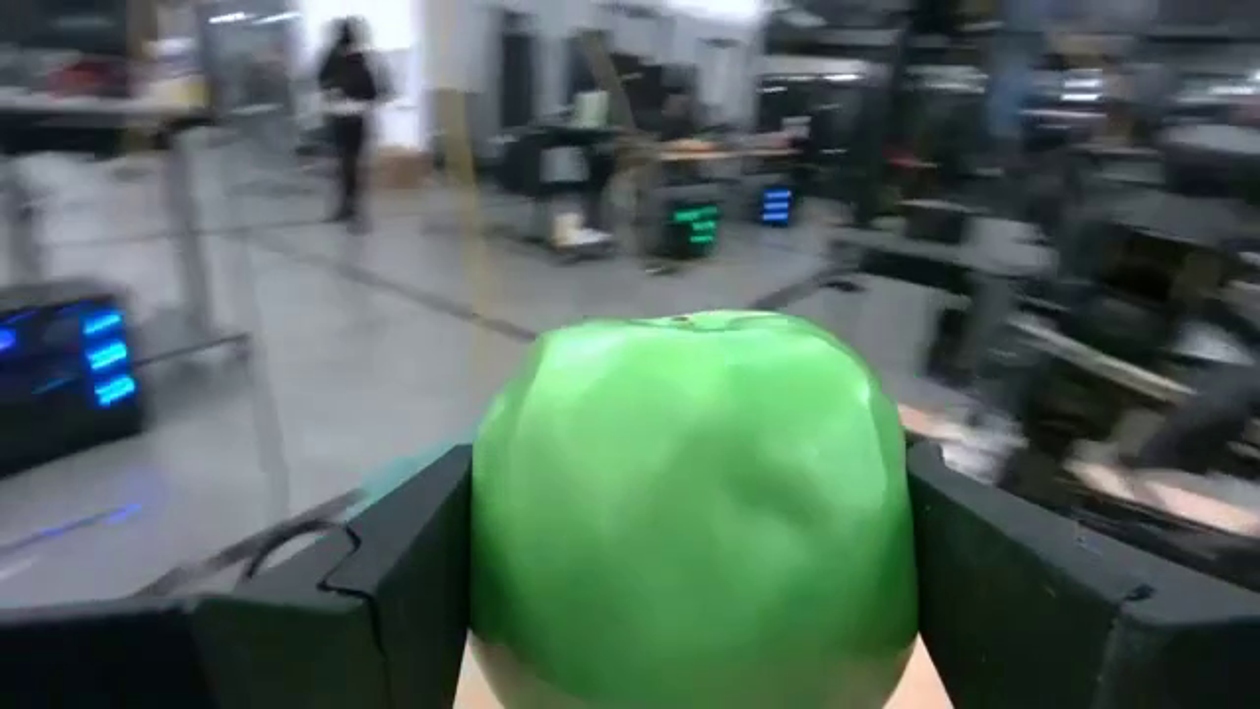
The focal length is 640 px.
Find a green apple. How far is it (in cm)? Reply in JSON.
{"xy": [693, 534], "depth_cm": 8.3}
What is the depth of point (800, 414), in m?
0.09
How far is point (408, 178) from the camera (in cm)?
585.7
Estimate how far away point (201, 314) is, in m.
2.74
